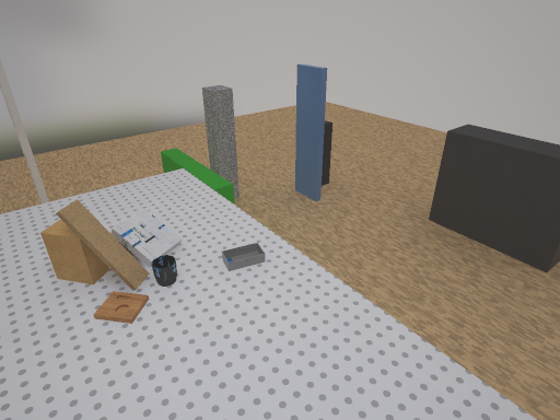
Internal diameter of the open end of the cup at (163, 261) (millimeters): 54 mm
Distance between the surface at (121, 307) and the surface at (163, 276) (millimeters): 116 mm
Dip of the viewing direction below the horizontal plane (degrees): 29 deg
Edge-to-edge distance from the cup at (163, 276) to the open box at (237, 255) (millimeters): 127 mm
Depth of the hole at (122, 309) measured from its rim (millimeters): 7 mm
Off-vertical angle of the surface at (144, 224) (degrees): 60 deg
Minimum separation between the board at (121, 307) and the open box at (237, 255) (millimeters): 208 mm
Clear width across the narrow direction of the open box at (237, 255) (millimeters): 56 mm
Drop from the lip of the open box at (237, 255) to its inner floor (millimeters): 26 mm
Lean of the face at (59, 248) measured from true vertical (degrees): 0 deg
